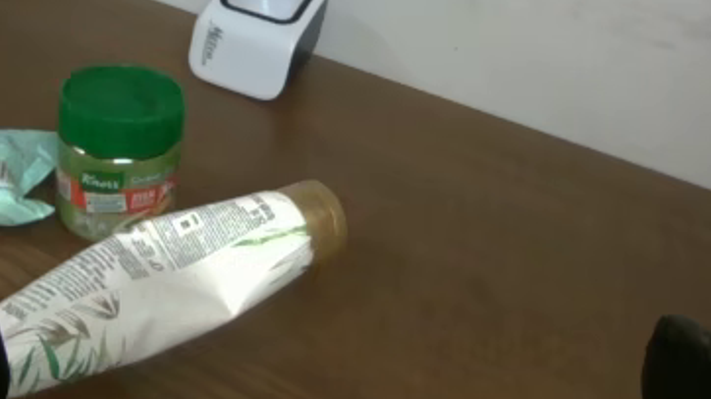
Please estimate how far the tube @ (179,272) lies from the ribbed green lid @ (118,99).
9.8 cm
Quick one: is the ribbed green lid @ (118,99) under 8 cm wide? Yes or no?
Yes
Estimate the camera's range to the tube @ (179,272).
30.0 cm
